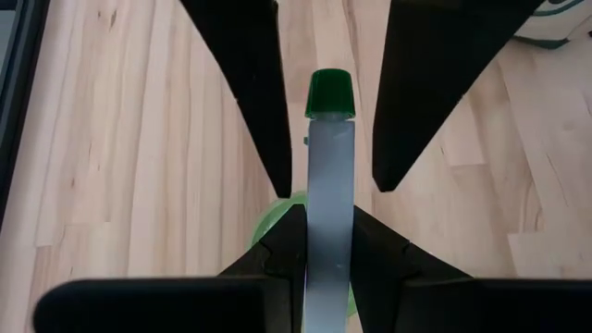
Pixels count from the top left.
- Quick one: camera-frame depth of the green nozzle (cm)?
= 8.8
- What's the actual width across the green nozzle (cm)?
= 1.3
